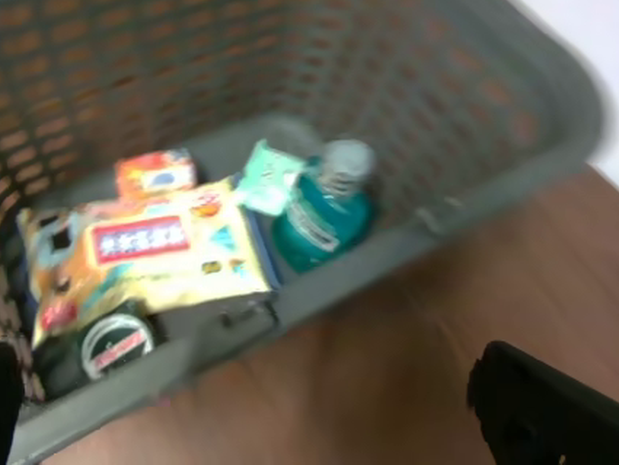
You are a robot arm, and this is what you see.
In photo terms, if a rope tied to the flat yellow packet at 144,257 is pulled rightwards, does the flat yellow packet at 144,257 move away from the centre or toward the centre? toward the centre
Which way in the image should the flat yellow packet at 144,257 be dragged so it ends up nearer the green sachet at 270,172, right or left? right
